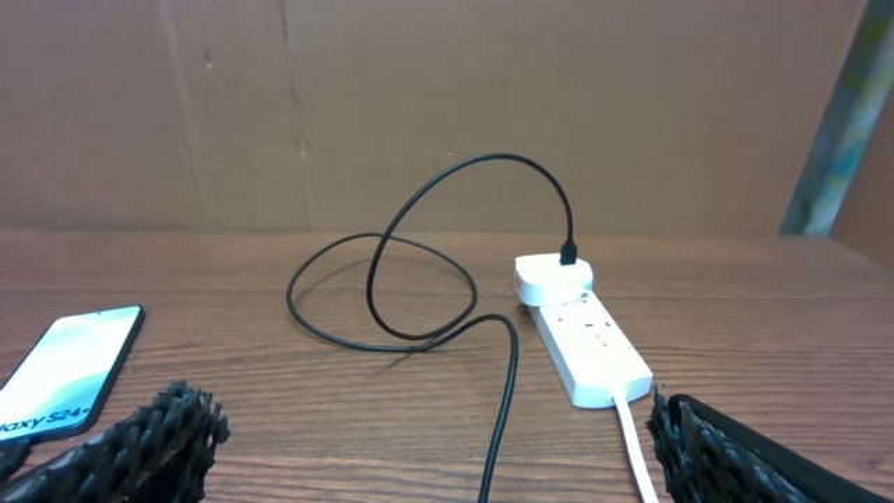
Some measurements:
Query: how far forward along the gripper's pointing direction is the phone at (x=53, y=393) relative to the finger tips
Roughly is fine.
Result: 7 in.
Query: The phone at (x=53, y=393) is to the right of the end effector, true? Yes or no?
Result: No.
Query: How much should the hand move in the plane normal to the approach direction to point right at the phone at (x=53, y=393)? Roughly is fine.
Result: Left by 12 in, down by 7 in.
